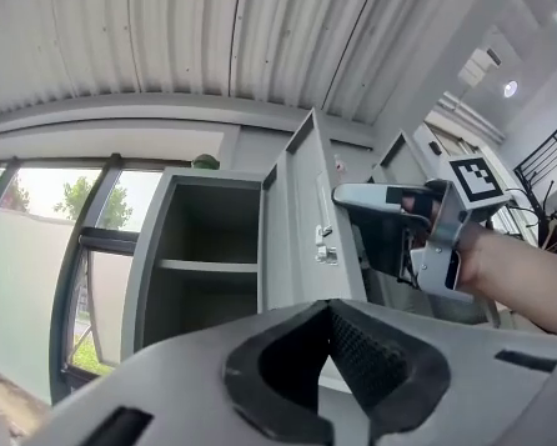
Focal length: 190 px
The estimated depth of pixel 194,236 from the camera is 70 cm.
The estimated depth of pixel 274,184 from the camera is 47 cm.
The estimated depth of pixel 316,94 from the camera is 123 cm.
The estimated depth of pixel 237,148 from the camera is 120 cm.
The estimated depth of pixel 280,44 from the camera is 94 cm.
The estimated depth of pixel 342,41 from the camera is 86 cm.
